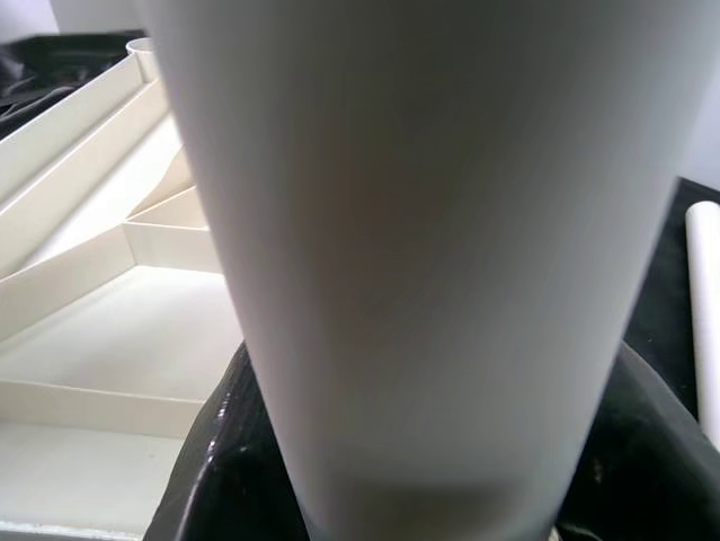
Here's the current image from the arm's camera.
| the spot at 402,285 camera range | 5 cm |
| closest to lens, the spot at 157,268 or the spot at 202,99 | the spot at 202,99 |
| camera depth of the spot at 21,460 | 18 cm |
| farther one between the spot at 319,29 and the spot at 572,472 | the spot at 572,472 |
